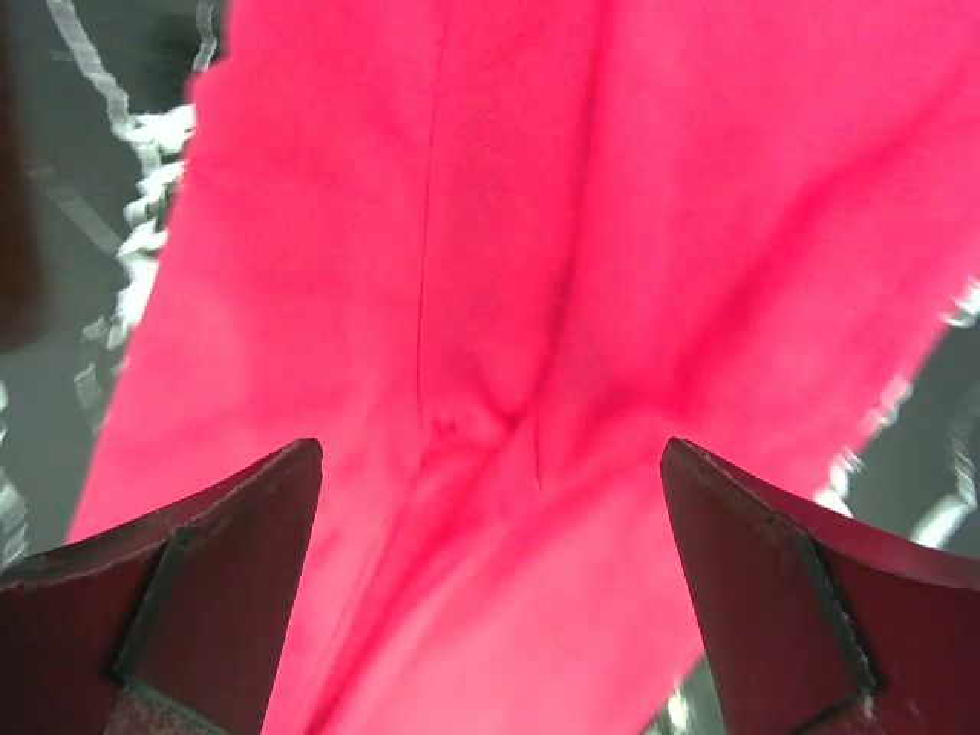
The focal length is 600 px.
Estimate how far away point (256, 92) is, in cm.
16.2
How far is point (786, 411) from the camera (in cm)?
18.3
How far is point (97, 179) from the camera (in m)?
0.17
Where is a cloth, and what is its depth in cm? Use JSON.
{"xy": [498, 245], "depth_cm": 17.4}
